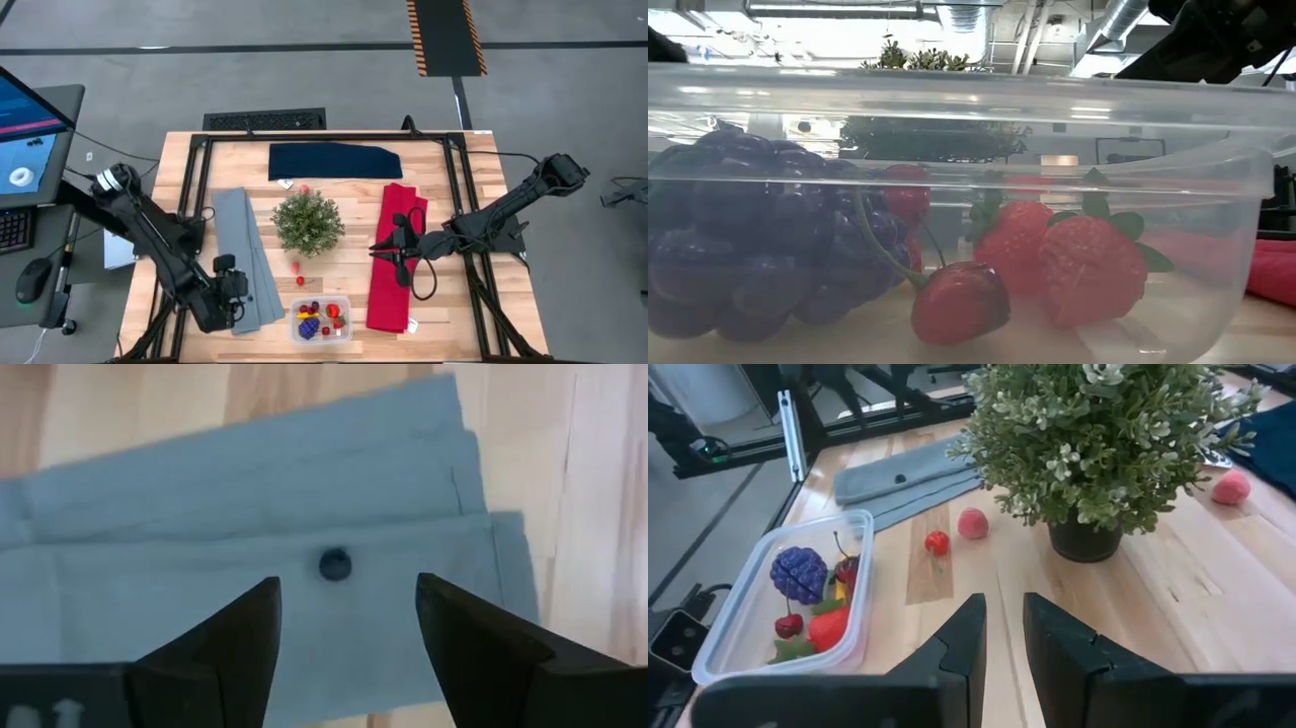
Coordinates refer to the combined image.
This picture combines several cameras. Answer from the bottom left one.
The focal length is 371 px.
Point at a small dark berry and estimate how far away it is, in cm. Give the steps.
Location: (335, 564)
Opposite edges: (334, 546), (334, 581)
Size in the image = 581 - 546 = 35 px
Actual size ≈ 1.7 cm
Depth = focal length · actual size / size in the image = 371 · 1.7 / 35 = 18.0 cm
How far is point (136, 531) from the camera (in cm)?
17.6
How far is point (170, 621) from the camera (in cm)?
16.9
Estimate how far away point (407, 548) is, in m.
0.176
